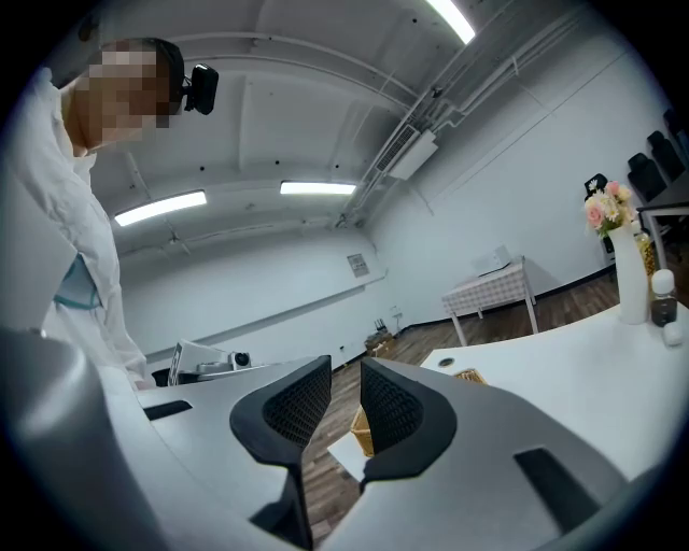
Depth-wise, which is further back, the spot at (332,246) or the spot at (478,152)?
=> spot at (332,246)
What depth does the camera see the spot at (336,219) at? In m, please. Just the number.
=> 3.43
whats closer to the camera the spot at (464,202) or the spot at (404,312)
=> spot at (464,202)
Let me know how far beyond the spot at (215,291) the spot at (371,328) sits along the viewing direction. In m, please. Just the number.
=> 1.08
